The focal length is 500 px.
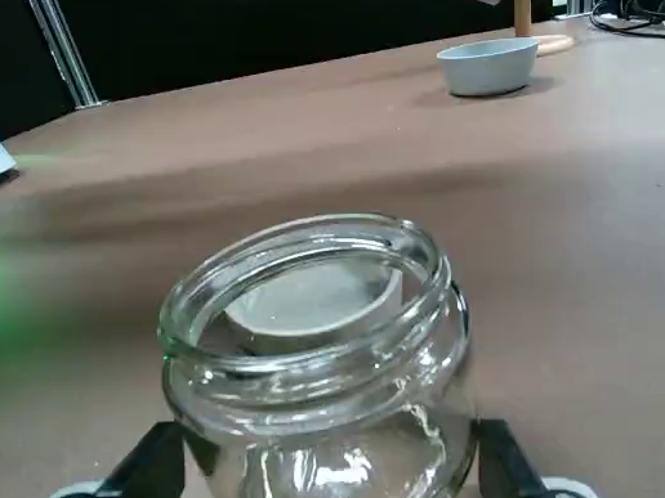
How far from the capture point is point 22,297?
1.061ft

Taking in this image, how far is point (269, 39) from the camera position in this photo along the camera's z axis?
1.153 meters

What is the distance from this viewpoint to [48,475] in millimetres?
182

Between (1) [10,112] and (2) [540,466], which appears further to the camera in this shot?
(1) [10,112]

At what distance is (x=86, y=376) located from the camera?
23.2 centimetres

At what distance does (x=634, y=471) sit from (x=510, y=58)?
506 mm

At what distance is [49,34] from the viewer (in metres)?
1.183

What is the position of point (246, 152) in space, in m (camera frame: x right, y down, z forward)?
(-0.091, -0.104, 0.543)

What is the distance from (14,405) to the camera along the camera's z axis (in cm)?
22.4

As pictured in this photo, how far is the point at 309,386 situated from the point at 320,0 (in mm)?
1151

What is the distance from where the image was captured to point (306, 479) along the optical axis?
11.8cm

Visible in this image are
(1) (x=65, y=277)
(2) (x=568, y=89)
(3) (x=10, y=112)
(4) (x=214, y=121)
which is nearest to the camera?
(1) (x=65, y=277)

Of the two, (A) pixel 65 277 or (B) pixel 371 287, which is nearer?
(B) pixel 371 287

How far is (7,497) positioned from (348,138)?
1.369 ft

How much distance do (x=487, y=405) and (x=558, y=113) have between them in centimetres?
37.7

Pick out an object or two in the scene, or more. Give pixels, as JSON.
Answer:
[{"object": "clear glass jar", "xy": [322, 454]}]

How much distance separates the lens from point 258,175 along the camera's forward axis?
1.517 ft

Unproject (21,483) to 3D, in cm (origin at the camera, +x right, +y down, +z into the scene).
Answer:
(-11.0, 8.3, 18.1)
